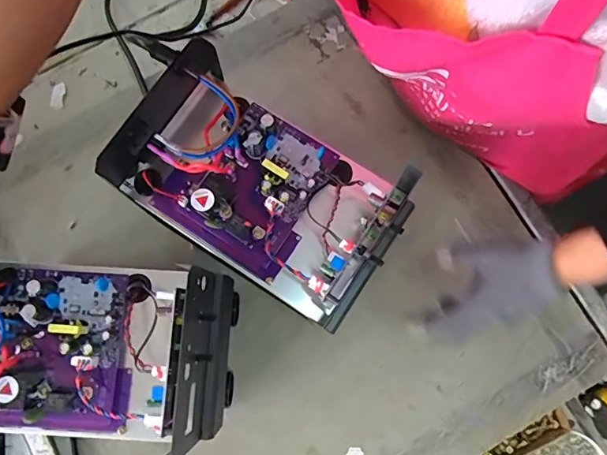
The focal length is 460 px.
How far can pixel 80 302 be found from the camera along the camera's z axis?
399 millimetres

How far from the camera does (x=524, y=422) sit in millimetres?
529

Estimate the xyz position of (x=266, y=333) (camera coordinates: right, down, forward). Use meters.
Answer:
(-0.044, 0.123, 0.537)

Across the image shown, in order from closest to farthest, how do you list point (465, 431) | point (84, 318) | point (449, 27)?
point (449, 27) < point (84, 318) < point (465, 431)

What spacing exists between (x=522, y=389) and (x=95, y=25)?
2.406 feet

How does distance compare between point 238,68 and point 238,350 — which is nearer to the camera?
point 238,350

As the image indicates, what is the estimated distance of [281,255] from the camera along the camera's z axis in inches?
16.62

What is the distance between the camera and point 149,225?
0.57m

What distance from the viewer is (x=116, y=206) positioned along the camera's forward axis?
55.7cm

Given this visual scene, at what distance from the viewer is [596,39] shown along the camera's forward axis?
0.25m

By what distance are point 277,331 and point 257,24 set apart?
0.40 meters

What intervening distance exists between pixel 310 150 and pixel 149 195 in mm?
157

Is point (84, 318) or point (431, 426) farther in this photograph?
point (431, 426)

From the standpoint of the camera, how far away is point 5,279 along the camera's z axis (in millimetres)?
408

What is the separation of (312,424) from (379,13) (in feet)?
1.39

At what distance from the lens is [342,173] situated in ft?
1.45

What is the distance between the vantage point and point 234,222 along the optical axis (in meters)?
0.41

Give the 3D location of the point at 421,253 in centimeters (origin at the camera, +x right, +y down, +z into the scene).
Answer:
(14.3, 3.2, 57.0)

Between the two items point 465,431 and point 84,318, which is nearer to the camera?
point 84,318

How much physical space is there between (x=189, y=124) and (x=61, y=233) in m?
0.23

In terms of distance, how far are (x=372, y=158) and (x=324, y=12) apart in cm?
20.7

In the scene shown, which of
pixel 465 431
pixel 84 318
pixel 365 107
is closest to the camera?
pixel 84 318

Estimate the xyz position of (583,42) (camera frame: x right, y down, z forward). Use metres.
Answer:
(0.149, -0.099, 0.253)
